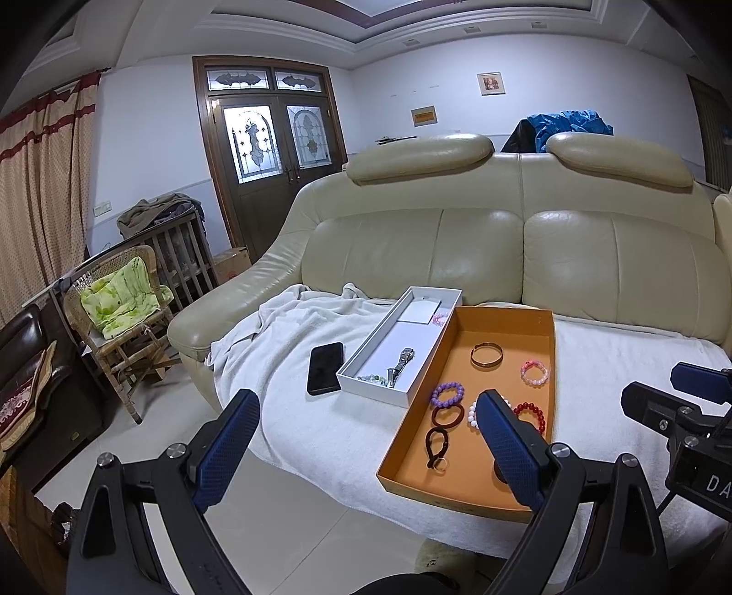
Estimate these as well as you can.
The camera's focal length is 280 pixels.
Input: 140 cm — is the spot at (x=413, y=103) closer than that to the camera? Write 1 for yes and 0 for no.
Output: 0
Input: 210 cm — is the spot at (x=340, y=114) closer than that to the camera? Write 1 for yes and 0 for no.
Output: 0
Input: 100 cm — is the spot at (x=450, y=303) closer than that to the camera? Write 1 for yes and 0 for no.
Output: 1
